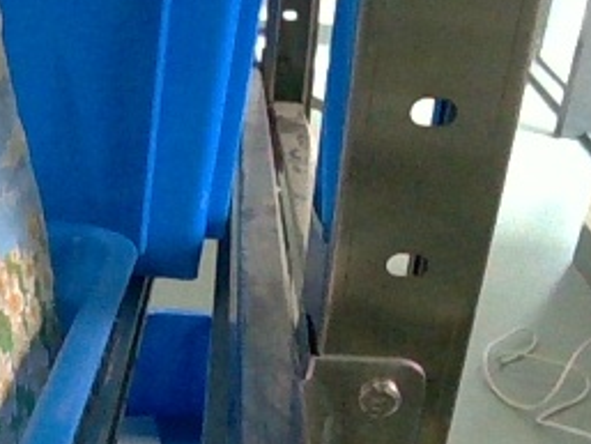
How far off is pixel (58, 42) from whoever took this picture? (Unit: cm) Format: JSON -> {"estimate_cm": 39.3}
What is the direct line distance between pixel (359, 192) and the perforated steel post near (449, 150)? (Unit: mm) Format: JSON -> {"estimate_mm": 27}
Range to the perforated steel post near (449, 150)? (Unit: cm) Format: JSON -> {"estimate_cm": 26.4}
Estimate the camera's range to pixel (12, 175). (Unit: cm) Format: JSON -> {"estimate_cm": 30.8}
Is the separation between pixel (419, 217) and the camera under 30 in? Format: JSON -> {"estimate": true}
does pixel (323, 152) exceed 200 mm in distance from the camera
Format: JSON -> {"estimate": true}
